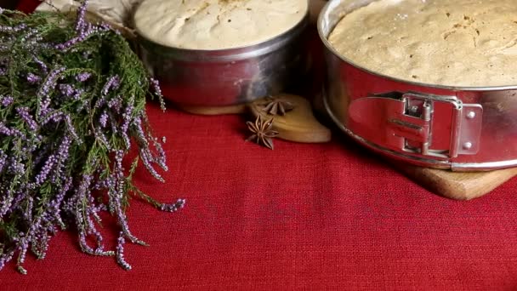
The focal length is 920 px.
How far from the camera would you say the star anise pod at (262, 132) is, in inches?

approx. 33.9 inches

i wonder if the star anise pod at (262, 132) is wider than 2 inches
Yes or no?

no

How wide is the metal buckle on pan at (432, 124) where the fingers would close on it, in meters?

approx. 0.050 meters

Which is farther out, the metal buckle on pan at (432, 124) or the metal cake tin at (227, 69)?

the metal cake tin

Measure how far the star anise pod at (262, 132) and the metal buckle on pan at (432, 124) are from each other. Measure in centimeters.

approx. 18.0 centimeters

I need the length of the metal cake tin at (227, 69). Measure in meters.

approx. 0.145 meters

